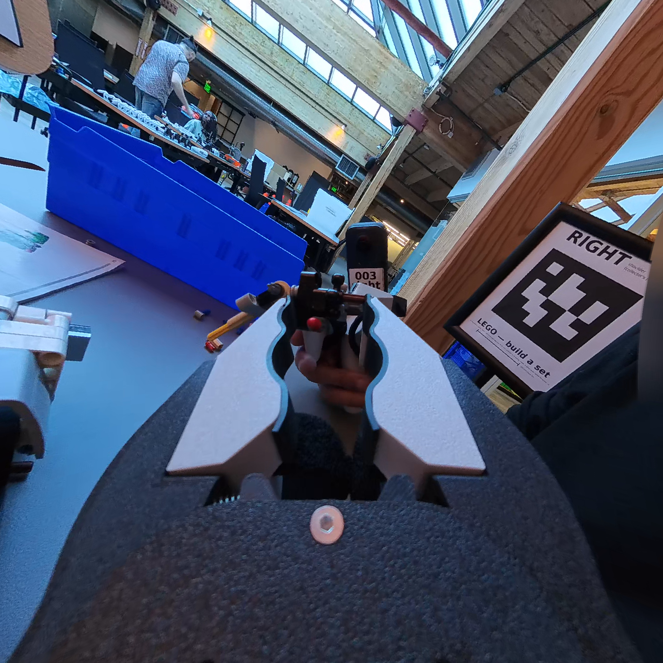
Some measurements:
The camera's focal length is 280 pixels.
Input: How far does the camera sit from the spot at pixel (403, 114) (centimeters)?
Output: Approximately 460.7 cm.
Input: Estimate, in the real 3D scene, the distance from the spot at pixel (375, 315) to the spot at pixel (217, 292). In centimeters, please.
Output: Approximately 28.7 cm.
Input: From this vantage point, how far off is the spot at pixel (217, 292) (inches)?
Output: Approximately 13.8 in.
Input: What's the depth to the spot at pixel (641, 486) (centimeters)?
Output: Approximately 20.6 cm.
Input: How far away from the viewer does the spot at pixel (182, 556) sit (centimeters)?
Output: Approximately 4.6 cm.
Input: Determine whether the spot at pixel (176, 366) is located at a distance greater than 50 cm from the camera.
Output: No.
